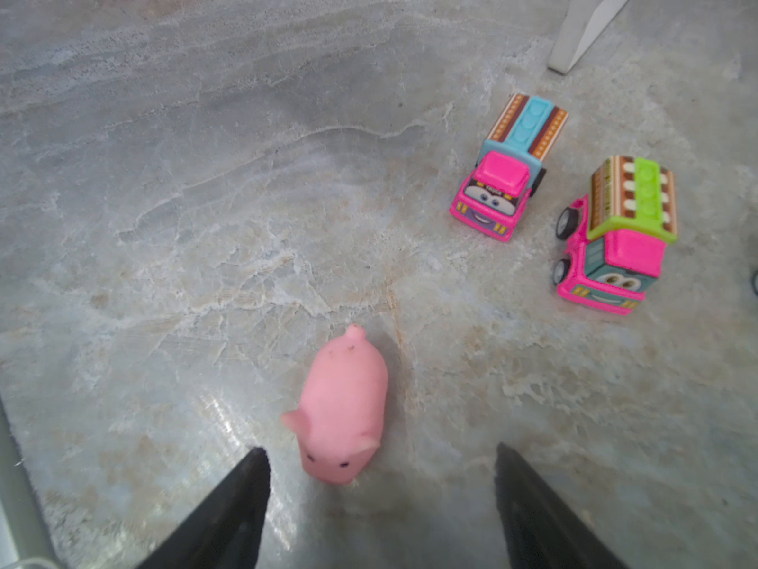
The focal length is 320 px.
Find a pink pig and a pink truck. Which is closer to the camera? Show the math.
Pink pig: pixel (335, 423), depth ≈ 10.3 cm
Pink truck: pixel (493, 196), depth ≈ 13.3 cm
Compare the depths: 10.3 < 13.3
Closer to the camera: pink pig
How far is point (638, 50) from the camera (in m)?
0.187
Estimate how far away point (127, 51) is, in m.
0.214
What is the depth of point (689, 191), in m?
0.154
